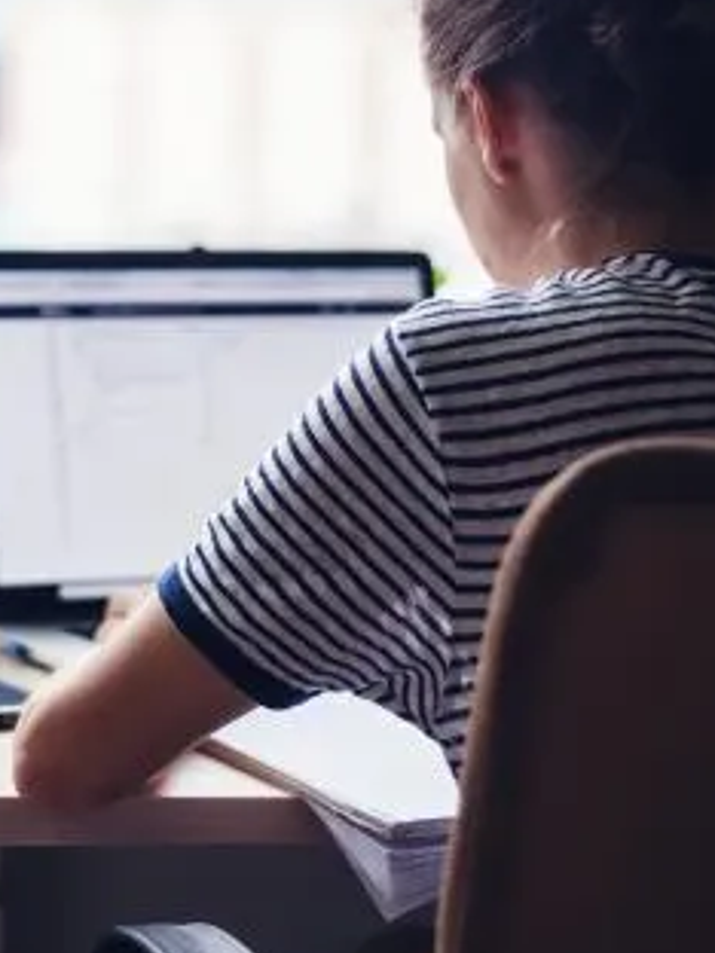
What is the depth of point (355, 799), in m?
1.46
